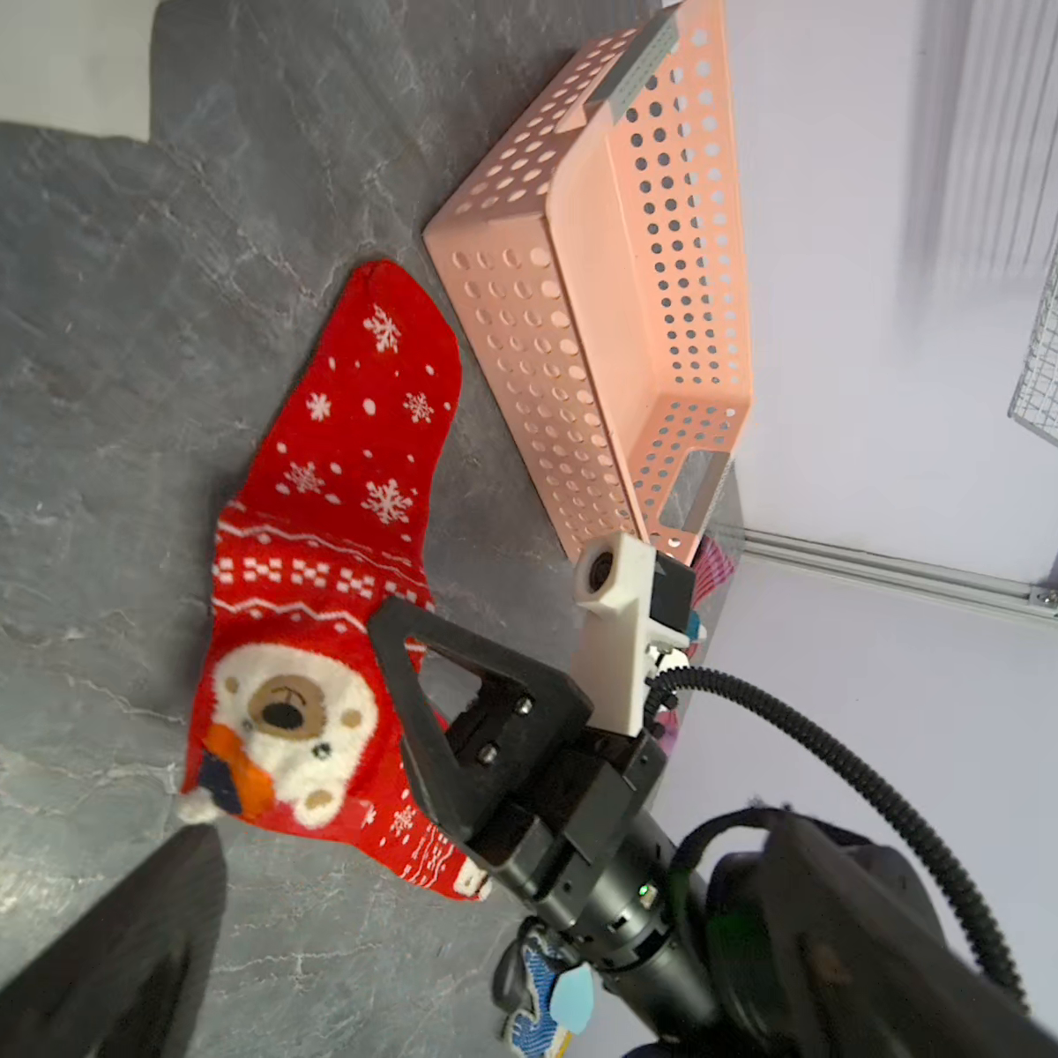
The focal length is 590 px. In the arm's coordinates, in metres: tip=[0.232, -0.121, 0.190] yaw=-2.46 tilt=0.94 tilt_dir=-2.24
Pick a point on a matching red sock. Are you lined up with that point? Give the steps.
Matching red sock: pixel (294, 758)
Spot straight below the gripper: (56, 590)
Offset right in the image ≈ 0.047 m
Offset up in the image ≈ -0.066 m
Image right, in the arm's axes = (cos(yaw), sin(yaw)) = (cos(-2.46), sin(-2.46)) = (-0.777, -0.630)
Image up, in the arm's axes = (-sin(yaw), cos(yaw)) = (0.630, -0.777)
Move = offset right × image right + offset up × image up = 0.047 × (-0.777, -0.630) + (-0.066) × (0.630, -0.777) = (-0.078, 0.022) m
Target = tip + move = (0.232, -0.121) + (-0.078, 0.022) = (0.154, -0.099) m
Distance to move = √((-0.078)² + 0.022²) = 0.081 m
Lined up (within 0.02 m)? 0.081 ≥ 0.02, so no
